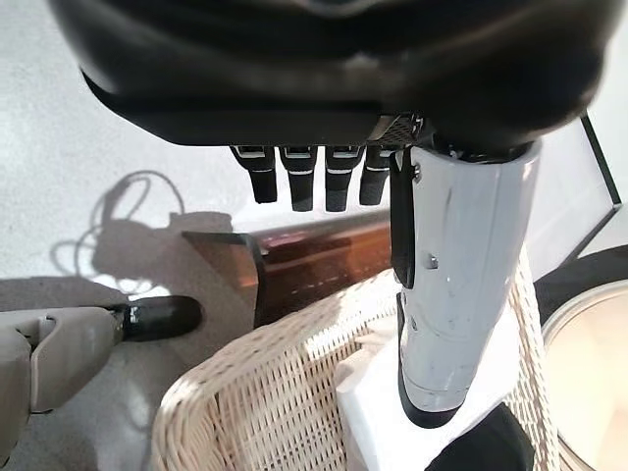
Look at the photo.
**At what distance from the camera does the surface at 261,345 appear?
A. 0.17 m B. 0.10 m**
A.

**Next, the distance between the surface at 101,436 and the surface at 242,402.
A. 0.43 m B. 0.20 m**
A.

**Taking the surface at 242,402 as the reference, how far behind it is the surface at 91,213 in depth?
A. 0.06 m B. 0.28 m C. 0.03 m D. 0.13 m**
B.

